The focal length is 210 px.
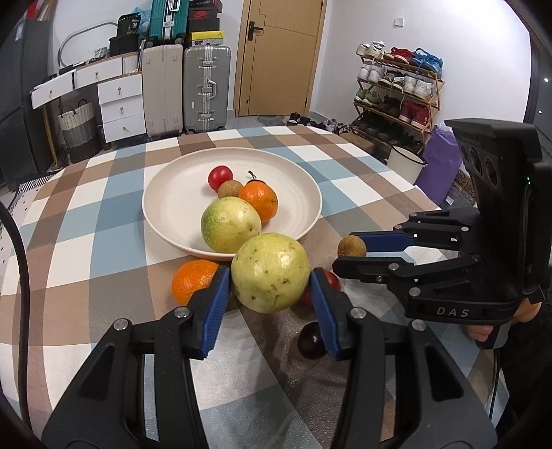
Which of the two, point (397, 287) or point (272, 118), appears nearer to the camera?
point (397, 287)

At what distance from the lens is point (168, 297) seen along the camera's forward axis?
14.5 centimetres

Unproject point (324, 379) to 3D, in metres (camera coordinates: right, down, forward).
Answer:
(0.037, 0.112, 0.110)

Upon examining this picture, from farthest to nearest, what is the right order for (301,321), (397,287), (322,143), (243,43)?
(243,43)
(322,143)
(301,321)
(397,287)

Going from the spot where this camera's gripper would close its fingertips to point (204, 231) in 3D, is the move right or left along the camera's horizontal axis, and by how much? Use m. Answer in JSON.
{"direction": "left", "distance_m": 0.050}

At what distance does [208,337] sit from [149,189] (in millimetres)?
188

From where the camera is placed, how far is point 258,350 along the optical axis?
0.125 metres

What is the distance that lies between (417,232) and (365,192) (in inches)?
6.48

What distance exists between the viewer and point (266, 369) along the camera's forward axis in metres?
0.114

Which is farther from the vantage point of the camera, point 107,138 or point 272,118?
point 272,118

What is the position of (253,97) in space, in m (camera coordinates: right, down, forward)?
(-0.180, -1.248, 1.973)

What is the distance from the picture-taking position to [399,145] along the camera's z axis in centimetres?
119.8

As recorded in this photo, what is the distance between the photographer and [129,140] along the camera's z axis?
4.275 ft

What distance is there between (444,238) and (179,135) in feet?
5.530

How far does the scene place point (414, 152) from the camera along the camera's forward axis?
3.620ft

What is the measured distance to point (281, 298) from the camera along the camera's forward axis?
101 mm

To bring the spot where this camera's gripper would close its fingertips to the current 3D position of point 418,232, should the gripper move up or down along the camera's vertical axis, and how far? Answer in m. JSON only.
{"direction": "up", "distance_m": 0.021}

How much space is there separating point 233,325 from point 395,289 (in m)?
0.115

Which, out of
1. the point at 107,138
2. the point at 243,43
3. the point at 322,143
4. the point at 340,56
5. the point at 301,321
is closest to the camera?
the point at 301,321

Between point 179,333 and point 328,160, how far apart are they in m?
0.369

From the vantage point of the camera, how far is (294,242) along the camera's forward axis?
0.118 meters

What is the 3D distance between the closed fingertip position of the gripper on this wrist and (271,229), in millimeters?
86

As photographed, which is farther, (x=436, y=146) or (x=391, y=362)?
(x=436, y=146)

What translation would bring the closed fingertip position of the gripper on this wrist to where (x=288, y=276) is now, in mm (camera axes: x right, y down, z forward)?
(9, -5, -28)

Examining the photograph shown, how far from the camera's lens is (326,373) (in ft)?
0.373

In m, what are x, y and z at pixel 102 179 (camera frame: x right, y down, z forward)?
(-0.258, -0.057, 0.247)

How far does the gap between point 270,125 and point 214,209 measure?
1962 millimetres
